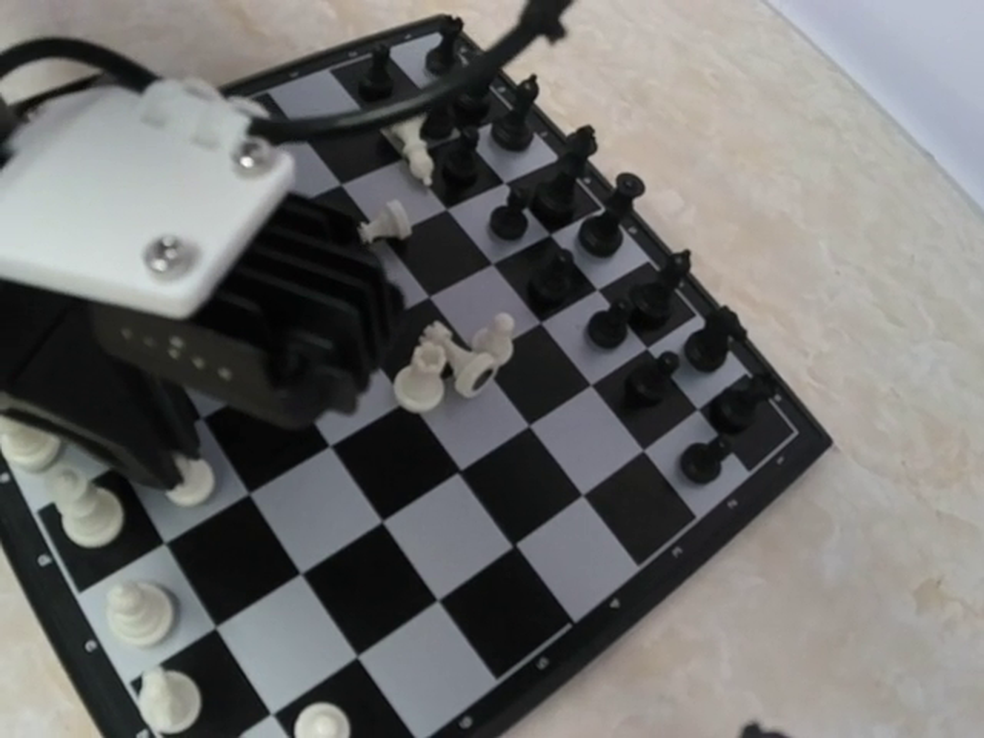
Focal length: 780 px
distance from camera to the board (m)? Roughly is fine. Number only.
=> 0.25
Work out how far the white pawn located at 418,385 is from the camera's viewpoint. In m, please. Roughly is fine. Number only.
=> 0.27
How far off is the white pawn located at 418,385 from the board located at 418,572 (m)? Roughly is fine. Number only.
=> 0.06
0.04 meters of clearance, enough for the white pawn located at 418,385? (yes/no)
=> yes
